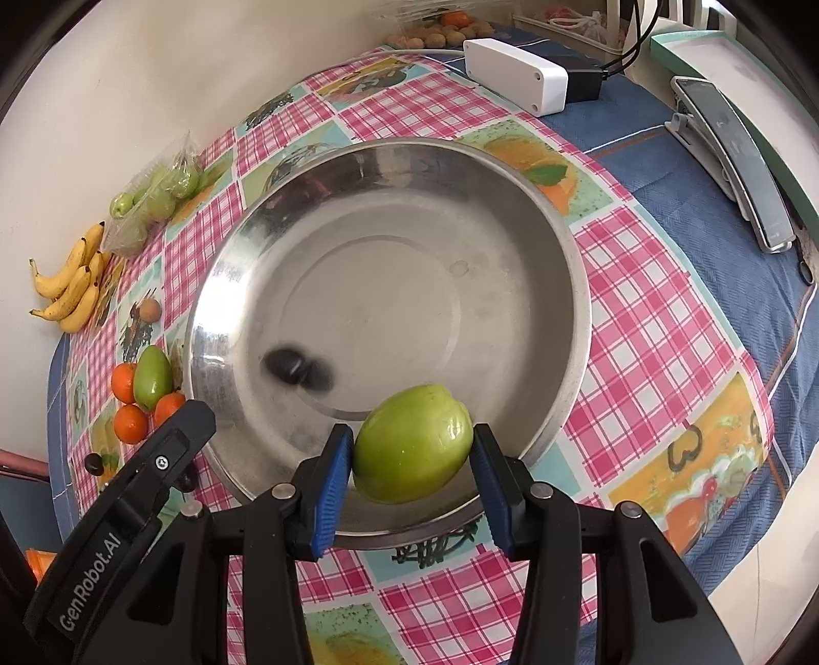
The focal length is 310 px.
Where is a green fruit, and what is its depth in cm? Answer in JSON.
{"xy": [413, 442], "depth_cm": 10.0}
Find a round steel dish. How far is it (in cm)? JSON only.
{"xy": [408, 262], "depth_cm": 18.1}
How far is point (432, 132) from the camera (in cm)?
21.1
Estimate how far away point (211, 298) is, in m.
0.18
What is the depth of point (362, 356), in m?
0.17
